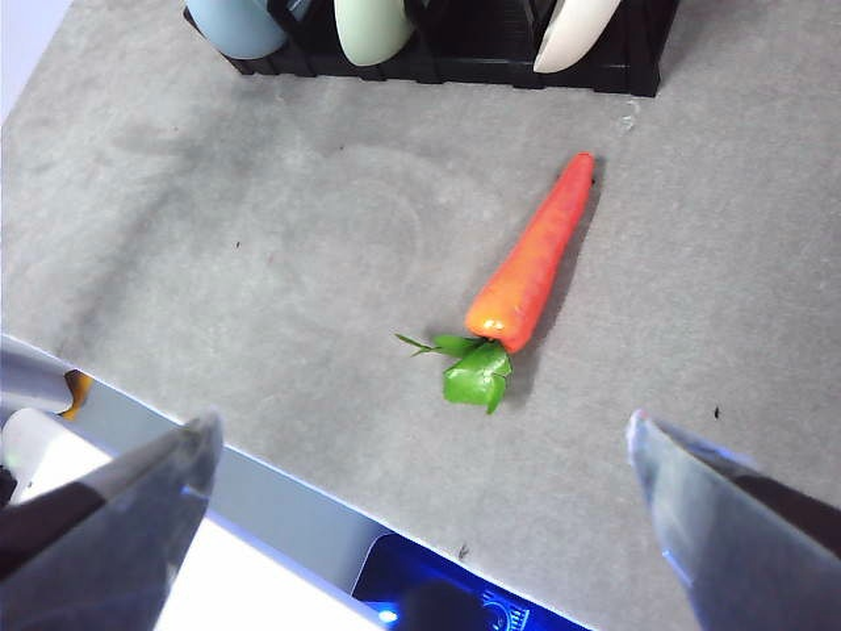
- For moving the rack at pixel 465,40 to the carrot at pixel 506,309, state the direction in the image: up or down.
(1) down
(2) up
- 1
- From the camera's view, is my hand to the right of the carrot at pixel 506,309?
(1) Yes
(2) No
- 2
- is the robot hand on the right or left of the rack at pixel 465,40 in this shot?
(1) right
(2) left
- 2
